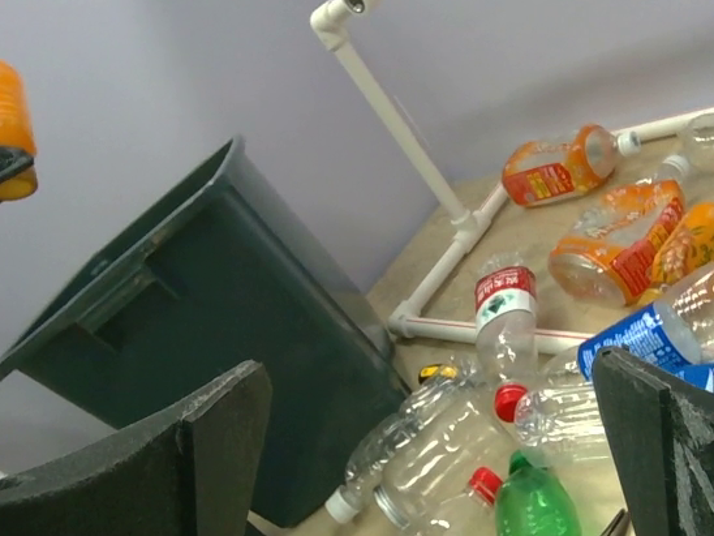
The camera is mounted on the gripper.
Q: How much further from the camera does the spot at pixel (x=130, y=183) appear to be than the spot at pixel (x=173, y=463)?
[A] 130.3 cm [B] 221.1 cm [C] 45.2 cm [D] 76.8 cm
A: [D]
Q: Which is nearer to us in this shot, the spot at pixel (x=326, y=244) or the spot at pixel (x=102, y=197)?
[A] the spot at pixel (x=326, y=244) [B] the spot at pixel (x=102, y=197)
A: [B]
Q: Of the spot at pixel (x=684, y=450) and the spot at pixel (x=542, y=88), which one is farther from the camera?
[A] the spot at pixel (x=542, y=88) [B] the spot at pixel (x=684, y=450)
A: [A]
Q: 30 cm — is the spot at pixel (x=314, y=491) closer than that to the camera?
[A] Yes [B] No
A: [B]
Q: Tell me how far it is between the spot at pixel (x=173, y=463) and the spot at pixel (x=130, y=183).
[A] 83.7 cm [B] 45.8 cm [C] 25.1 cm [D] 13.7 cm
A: [A]
